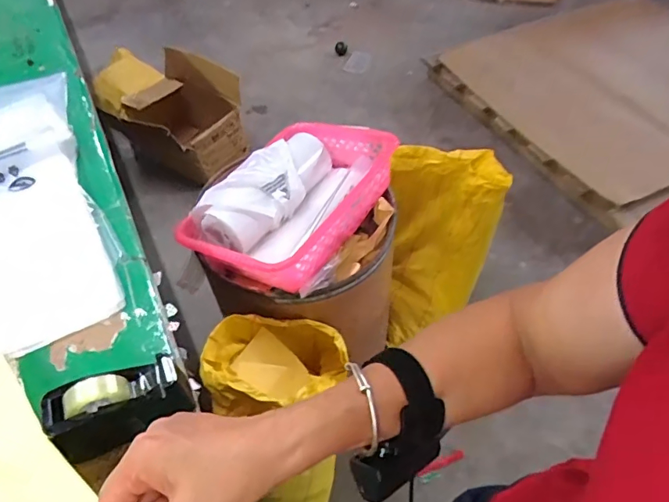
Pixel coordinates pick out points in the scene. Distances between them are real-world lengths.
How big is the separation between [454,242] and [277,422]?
803mm

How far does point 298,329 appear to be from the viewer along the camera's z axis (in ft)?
2.56

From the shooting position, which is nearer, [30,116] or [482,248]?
[30,116]

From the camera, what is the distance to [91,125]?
2.474 feet

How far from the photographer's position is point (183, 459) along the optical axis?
0.29 meters

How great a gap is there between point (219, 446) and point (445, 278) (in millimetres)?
875

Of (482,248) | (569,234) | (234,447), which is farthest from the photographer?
(569,234)

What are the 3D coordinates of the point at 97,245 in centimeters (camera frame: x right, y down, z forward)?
(-28.7, -0.6, 58.5)

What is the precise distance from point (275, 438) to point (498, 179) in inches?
30.67

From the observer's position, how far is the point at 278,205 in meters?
0.79

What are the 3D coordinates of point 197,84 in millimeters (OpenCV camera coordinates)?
(-397, -483, 1399)

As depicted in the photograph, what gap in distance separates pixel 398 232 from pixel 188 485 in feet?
2.81

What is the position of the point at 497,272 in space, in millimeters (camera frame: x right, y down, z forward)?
(426, 56, 1264)

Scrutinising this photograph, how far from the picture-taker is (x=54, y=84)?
2.552 ft

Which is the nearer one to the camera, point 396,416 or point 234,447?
point 234,447

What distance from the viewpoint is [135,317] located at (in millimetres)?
525

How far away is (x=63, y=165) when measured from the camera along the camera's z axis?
64.6cm

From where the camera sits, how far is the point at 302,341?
0.80 metres

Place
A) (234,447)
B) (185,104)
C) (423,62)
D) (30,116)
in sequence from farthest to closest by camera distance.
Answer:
(423,62)
(185,104)
(30,116)
(234,447)

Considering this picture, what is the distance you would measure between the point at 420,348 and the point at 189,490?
17.9 cm

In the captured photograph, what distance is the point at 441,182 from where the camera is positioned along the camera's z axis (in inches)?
39.46

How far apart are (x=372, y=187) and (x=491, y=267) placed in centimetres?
60.4

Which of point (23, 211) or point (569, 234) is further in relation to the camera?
point (569, 234)
